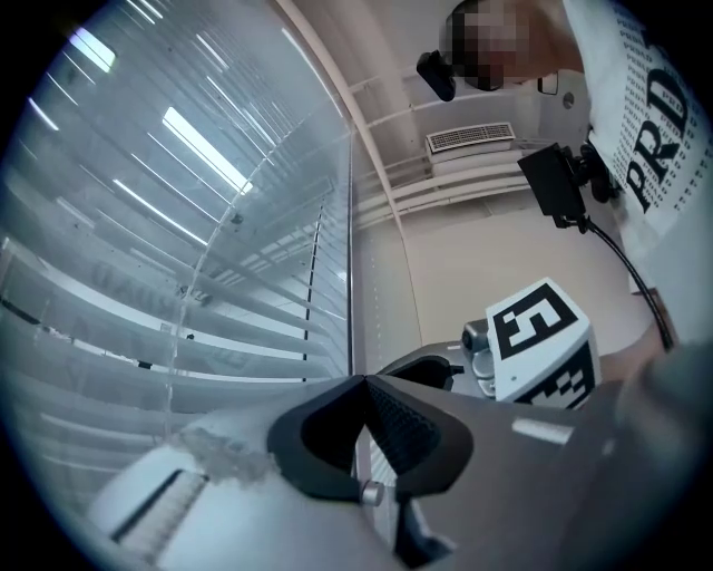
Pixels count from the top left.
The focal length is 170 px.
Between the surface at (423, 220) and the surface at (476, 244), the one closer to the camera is the surface at (476, 244).
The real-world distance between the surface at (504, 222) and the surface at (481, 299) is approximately 1.00 meters.
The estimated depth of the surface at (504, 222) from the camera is 1.44 meters.
